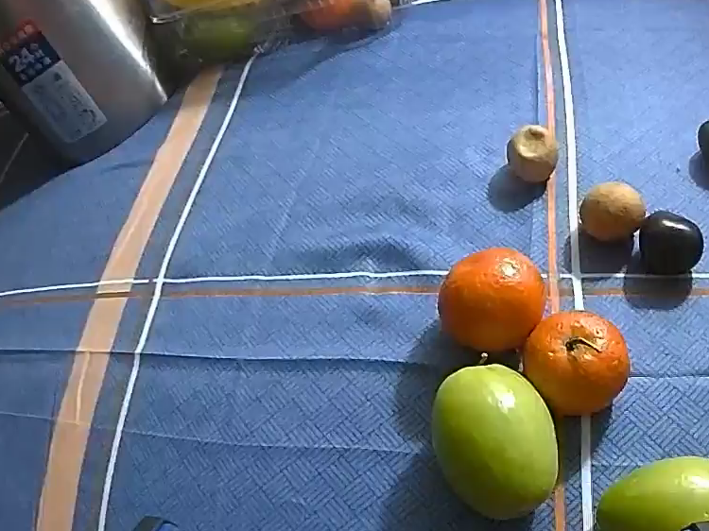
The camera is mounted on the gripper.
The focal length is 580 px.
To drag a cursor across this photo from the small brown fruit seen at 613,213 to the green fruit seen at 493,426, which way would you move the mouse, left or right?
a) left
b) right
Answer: a
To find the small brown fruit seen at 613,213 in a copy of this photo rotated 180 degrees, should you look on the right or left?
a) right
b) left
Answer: b
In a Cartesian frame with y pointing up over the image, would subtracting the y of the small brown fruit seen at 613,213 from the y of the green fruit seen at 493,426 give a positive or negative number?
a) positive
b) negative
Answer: b
